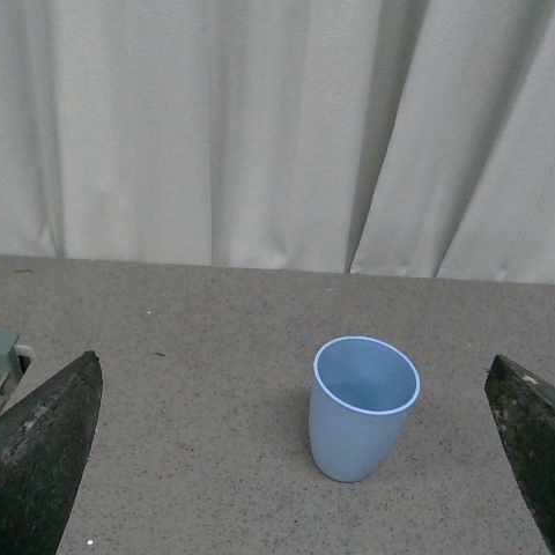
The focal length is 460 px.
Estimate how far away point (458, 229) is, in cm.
60.8
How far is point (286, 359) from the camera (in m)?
0.50
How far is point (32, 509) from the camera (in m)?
0.07
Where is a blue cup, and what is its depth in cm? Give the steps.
Position in the image: (365, 390)
Edge pixels: (356, 480), (370, 338)
Apparent span = sqrt((370 - 356)**2 + (480 - 338)**2) = 143 px
Physical span ~ 11.7 cm
Depth = focal length * physical span / apparent span = 460 * 11.7 / 143 = 37.6 cm
